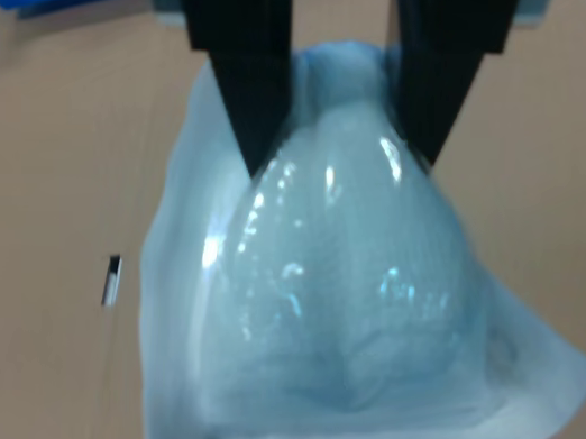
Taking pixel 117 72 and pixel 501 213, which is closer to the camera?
pixel 501 213

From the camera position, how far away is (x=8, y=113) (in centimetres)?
46.2

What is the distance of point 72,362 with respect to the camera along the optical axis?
351 millimetres

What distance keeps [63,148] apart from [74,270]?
0.288 feet

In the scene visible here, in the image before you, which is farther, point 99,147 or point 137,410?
point 99,147

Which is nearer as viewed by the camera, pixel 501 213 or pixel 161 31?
pixel 501 213

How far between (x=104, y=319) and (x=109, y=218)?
61mm

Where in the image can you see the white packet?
(344, 317)

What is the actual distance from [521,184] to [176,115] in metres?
0.20

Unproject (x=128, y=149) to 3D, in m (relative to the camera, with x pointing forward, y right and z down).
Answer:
(0.408, -0.096, -0.041)

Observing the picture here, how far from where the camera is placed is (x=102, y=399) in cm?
33.5

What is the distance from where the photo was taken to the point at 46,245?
39.5 centimetres

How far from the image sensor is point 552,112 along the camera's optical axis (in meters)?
0.33

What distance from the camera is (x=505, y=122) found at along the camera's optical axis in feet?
1.09

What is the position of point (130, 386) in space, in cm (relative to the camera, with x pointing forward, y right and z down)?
(33.3, -7.7, 8.0)

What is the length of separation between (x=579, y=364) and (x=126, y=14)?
357mm

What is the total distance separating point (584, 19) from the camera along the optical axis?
343 millimetres

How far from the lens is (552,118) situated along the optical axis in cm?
32.4
